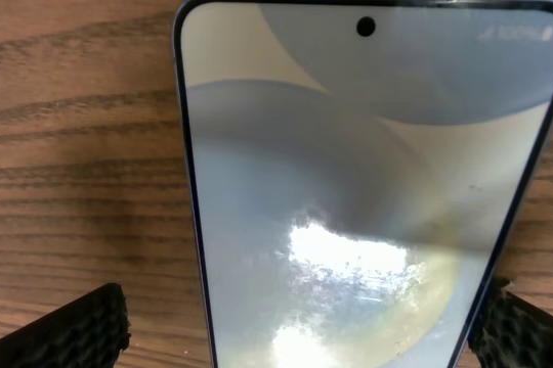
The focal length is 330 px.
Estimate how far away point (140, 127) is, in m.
0.084
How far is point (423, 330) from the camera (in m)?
0.096
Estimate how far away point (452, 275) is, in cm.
8.7
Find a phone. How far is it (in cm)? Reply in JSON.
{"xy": [371, 106], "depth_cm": 7.1}
